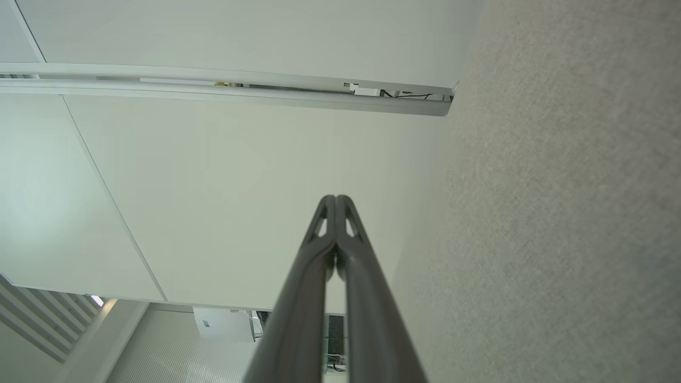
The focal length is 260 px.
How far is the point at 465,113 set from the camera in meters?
0.299

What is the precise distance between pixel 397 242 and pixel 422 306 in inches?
21.21

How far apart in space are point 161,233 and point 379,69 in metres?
0.893

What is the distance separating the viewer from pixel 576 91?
0.483 ft

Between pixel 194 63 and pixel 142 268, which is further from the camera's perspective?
pixel 142 268

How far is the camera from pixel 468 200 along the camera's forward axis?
0.875ft

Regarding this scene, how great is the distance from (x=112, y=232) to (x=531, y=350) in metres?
1.197

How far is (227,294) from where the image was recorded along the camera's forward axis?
1.085 m

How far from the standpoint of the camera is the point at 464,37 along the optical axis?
55.3cm

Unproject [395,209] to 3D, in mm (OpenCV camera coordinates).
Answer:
(183, 69, 829)

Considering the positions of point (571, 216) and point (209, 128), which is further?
point (209, 128)

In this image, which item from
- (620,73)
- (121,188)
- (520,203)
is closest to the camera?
(620,73)

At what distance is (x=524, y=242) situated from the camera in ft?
0.596

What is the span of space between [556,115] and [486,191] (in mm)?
90

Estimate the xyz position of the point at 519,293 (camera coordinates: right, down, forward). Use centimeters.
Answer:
(13.0, 7.6, 18.3)

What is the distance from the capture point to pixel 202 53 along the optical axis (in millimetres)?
605

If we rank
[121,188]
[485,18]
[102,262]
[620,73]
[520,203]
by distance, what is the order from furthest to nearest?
1. [102,262]
2. [121,188]
3. [485,18]
4. [520,203]
5. [620,73]

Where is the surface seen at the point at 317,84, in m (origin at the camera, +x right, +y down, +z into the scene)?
(-0.051, -0.255, 0.639)

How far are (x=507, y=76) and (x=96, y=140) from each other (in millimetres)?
977

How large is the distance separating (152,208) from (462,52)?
0.997 metres

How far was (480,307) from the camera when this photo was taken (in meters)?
0.228

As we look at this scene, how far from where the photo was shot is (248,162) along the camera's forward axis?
0.750 meters

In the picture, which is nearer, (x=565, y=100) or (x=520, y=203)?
(x=565, y=100)
